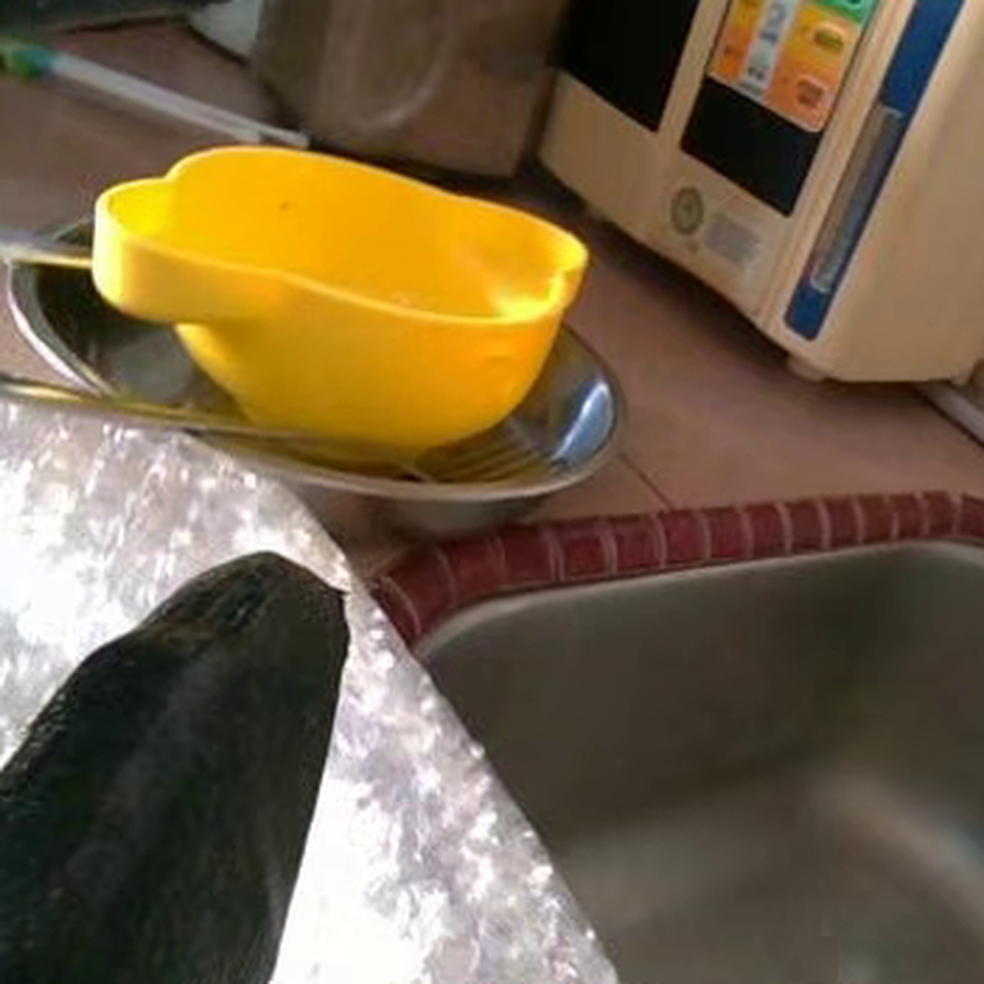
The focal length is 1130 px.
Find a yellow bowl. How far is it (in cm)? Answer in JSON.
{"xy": [382, 309], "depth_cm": 26.4}
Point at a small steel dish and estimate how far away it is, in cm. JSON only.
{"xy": [576, 379], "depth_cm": 34.2}
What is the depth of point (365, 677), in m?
0.195
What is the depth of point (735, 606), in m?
0.382
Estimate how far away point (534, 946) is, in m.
0.155
